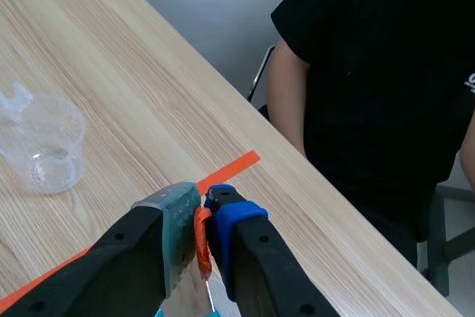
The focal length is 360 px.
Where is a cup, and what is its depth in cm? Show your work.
Location: (36, 131)
Edge pixels: (32, 190), (38, 95)
Span in the image = sqrt((38 - 32)^2 + (190 - 95)^2) = 95 px
True span: about 11.0 cm
Distance from the camera = focal length * true span / span in the image = 360 * 11.0 / 95 = 41.7 cm
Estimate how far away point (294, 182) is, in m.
0.527
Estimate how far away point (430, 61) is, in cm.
56.7
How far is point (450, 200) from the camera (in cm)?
160.5
